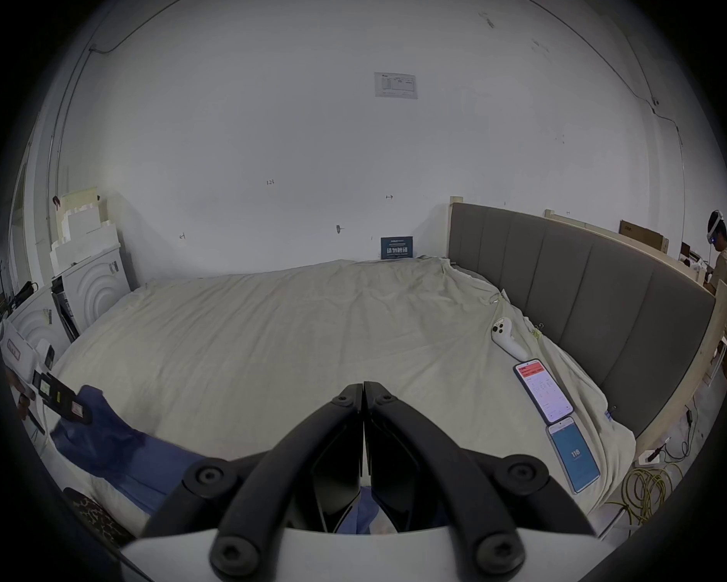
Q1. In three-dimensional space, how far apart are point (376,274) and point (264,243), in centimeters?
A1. 64.6

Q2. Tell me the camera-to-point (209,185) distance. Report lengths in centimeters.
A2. 93.0

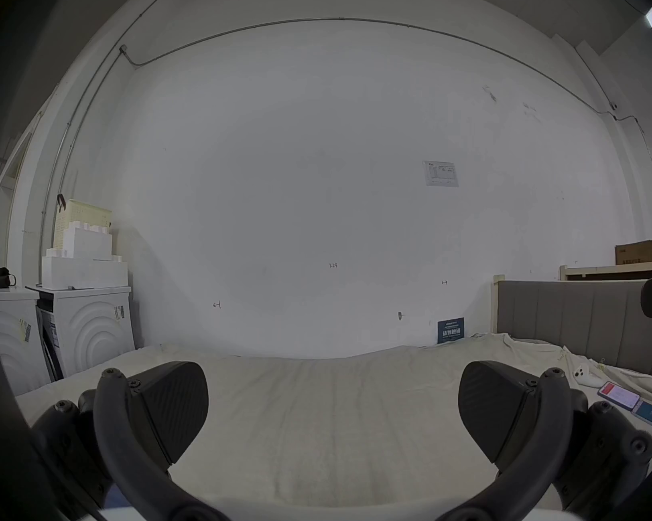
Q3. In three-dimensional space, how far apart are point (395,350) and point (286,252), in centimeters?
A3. 75.5

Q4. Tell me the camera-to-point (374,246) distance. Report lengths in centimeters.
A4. 115.8

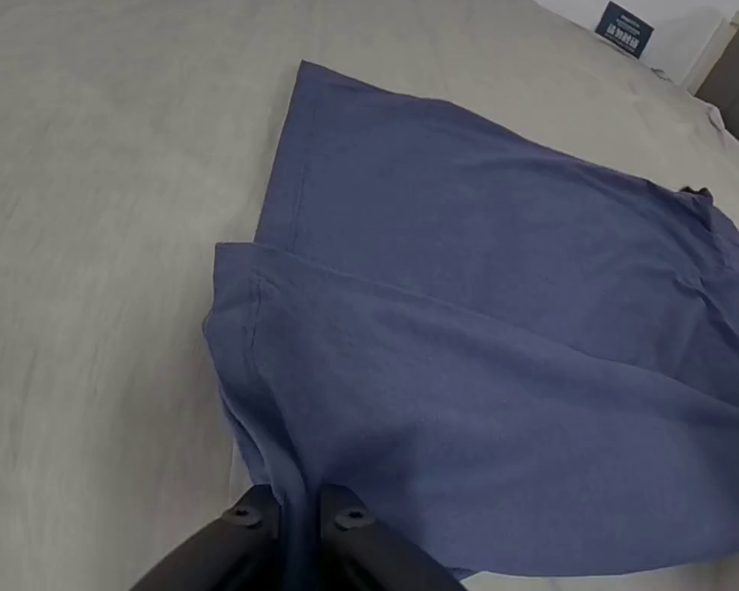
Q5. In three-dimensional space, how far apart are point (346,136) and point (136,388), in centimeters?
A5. 19.8

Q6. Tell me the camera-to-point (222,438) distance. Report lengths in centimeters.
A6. 15.9

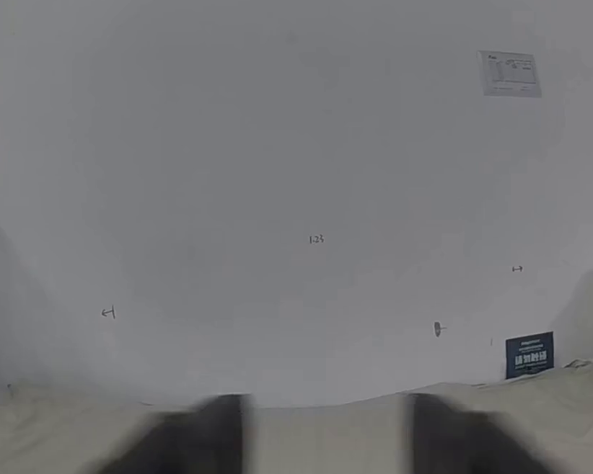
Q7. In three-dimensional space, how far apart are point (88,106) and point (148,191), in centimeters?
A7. 37.3

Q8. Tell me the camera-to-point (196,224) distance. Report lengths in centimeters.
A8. 116.3

